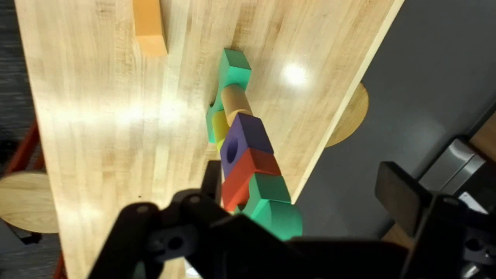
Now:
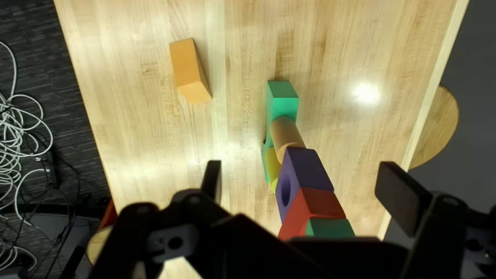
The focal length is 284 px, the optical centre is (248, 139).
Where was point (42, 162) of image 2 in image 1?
out of view
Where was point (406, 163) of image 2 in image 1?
[324, 143]
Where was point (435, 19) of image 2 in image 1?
[369, 26]
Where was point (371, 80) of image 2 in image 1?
[311, 66]
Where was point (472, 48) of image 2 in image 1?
[388, 53]
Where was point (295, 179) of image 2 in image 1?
[243, 141]
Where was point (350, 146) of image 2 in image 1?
[284, 121]
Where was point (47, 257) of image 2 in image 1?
out of view
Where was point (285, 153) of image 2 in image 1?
[235, 117]
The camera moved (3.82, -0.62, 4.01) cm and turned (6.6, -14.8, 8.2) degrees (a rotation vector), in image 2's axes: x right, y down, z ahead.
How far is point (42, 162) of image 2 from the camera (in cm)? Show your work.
In image 1: out of view, so can't triangulate
Estimated depth ≈ 161.1 cm
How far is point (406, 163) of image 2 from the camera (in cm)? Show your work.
In image 1: (324, 143)
Lens distortion: small
Corrected for the turn = (324, 143) rotated by (-6.6, 14.8, -8.2) degrees = (413, 160)
Parallax in x = 413 - 406 = 7 px, too small to triangulate
Estimated depth ≈ 59.9 cm
